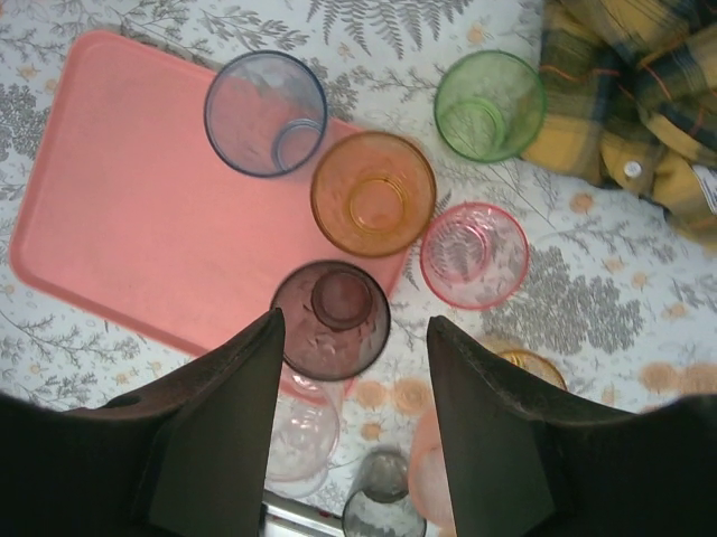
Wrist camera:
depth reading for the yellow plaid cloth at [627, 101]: 37.1 centimetres
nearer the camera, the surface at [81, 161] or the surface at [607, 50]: the surface at [607, 50]
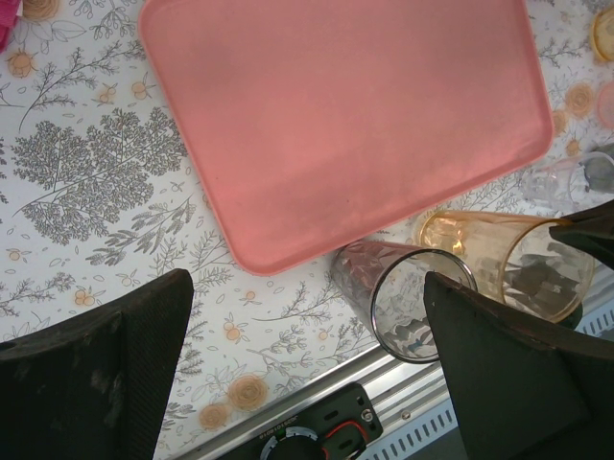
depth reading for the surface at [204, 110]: 34.3 centimetres
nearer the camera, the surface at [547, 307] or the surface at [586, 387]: the surface at [586, 387]
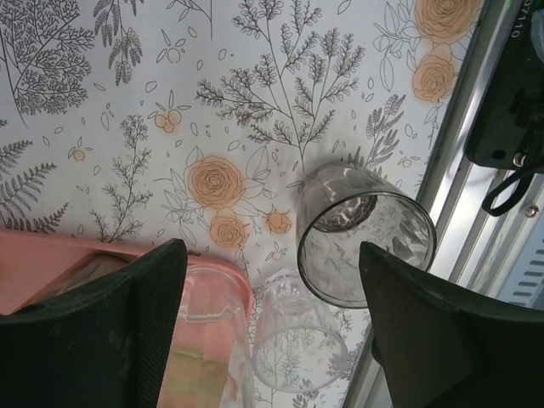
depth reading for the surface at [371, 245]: 13.5 centimetres
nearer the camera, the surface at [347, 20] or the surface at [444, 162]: the surface at [347, 20]
